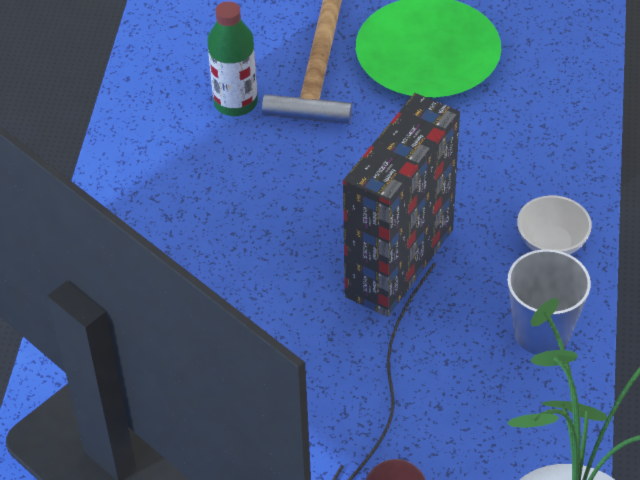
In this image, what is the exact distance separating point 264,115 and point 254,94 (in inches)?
1.15

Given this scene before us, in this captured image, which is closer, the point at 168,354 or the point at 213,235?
the point at 168,354

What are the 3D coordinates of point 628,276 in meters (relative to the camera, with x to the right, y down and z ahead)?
(0.535, 0.063, 2.912)

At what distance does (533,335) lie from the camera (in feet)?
6.023

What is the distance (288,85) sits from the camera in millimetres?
2150

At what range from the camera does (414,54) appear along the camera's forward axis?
85.67 inches

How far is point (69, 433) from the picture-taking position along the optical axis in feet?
5.919

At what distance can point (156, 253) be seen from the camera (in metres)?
1.410

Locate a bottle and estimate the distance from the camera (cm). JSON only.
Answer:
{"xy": [232, 62], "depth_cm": 204.5}

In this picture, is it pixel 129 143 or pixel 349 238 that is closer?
pixel 349 238

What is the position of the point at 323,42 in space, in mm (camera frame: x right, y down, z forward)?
(5, -255, 2164)

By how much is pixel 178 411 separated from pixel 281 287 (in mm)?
378

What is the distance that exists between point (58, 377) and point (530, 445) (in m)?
0.524

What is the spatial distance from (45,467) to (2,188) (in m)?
0.351

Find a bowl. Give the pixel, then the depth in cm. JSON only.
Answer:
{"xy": [554, 224], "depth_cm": 198.5}

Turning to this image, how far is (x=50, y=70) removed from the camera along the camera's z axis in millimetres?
3273

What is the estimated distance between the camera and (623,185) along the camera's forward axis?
9.997 feet

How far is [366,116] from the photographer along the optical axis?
2112 mm

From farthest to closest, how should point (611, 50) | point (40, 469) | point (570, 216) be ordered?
point (611, 50) → point (570, 216) → point (40, 469)
